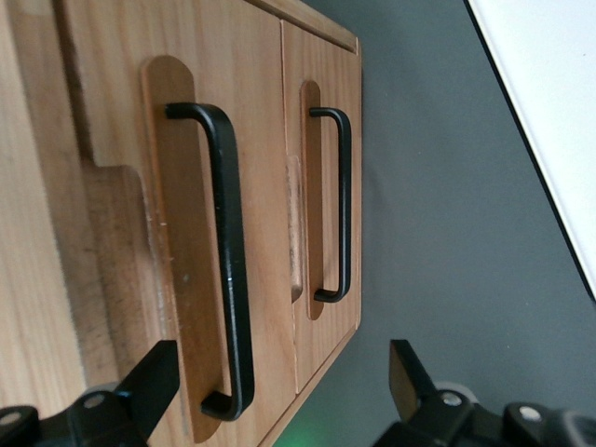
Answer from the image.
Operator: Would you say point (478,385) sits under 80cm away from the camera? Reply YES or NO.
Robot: YES
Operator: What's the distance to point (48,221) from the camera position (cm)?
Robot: 13.1cm
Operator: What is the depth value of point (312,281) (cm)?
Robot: 32.8cm
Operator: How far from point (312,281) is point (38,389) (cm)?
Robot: 20.9cm
